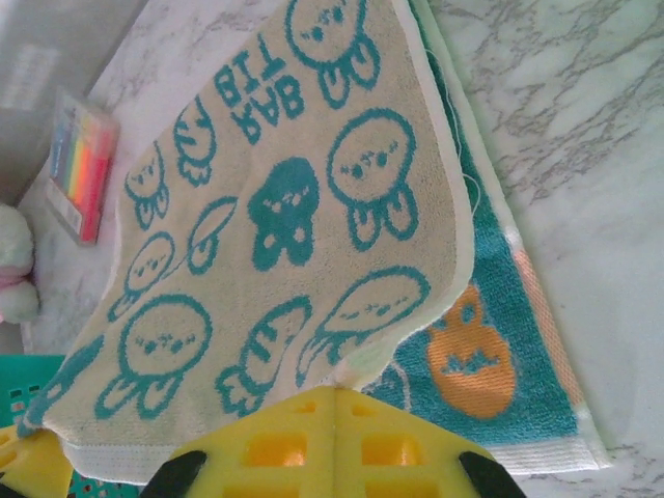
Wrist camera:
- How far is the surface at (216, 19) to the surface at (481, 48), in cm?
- 19.6 centimetres
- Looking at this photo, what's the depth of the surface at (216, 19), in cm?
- 27.8 centimetres
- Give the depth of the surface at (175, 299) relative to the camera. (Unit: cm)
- 22.8 centimetres
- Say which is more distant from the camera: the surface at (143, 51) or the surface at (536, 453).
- the surface at (143, 51)
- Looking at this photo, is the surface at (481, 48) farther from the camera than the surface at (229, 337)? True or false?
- false
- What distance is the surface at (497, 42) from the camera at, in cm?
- 16.2 centimetres
